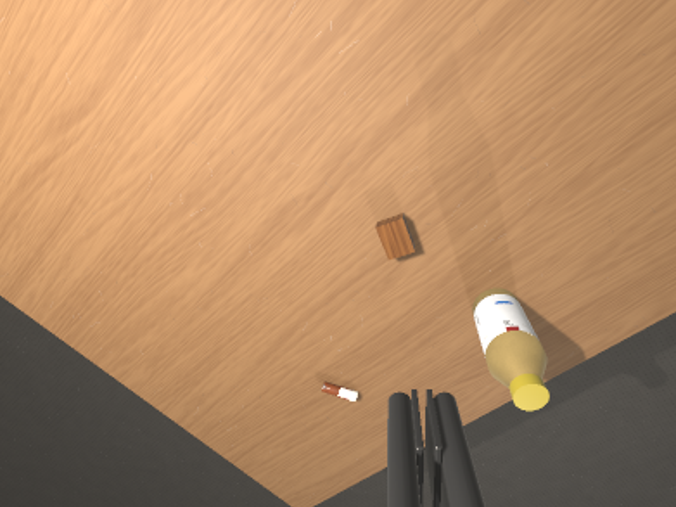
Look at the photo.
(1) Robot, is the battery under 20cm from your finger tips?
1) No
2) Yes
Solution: 1
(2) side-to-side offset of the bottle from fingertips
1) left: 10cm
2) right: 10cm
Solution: 2
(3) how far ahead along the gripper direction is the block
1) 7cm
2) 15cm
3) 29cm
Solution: 3
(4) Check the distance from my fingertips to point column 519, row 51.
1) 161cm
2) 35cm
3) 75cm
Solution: 2
